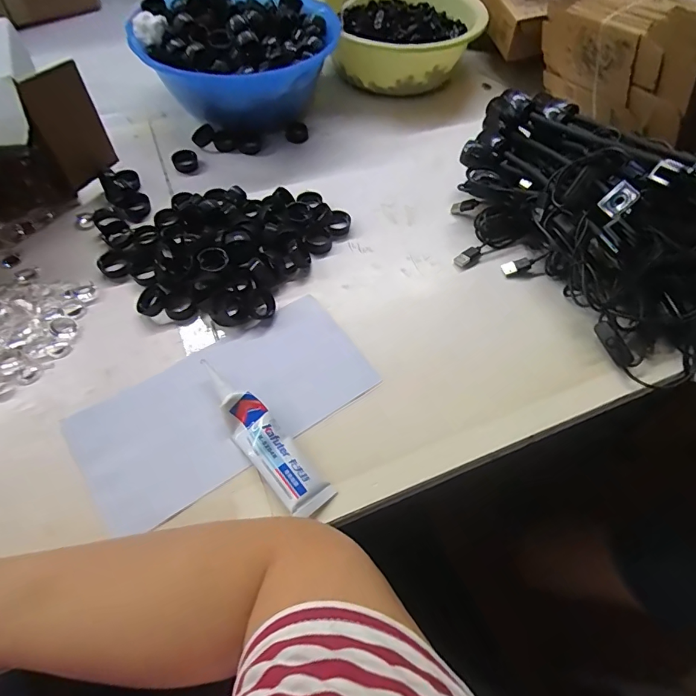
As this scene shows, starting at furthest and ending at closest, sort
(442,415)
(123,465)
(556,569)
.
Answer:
1. (556,569)
2. (442,415)
3. (123,465)

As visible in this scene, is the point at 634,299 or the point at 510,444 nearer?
the point at 510,444

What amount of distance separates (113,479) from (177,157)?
0.372 metres

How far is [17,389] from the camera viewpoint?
367mm

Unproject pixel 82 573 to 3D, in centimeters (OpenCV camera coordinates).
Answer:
(-15.5, 13.1, 25.9)

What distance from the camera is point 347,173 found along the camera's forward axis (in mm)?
553

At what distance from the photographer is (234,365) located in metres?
0.385

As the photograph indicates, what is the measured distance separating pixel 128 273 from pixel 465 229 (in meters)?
0.356

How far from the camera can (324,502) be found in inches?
12.96

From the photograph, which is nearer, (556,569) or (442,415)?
(442,415)

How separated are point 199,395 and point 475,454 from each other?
0.752 ft

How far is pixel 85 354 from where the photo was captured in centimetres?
39.0

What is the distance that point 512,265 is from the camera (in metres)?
0.461

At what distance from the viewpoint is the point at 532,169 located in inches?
19.99

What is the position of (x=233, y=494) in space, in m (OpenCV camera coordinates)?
(-0.085, 0.108, 0.329)

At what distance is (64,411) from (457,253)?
1.283ft

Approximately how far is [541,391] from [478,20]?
0.525m

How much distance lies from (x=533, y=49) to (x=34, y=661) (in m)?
0.811

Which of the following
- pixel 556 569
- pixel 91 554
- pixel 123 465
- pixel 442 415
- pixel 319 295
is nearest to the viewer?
pixel 91 554

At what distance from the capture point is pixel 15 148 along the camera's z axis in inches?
14.88

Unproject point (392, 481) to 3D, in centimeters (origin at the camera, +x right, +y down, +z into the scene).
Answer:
(3.5, 10.3, 34.3)

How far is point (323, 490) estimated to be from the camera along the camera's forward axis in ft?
1.092
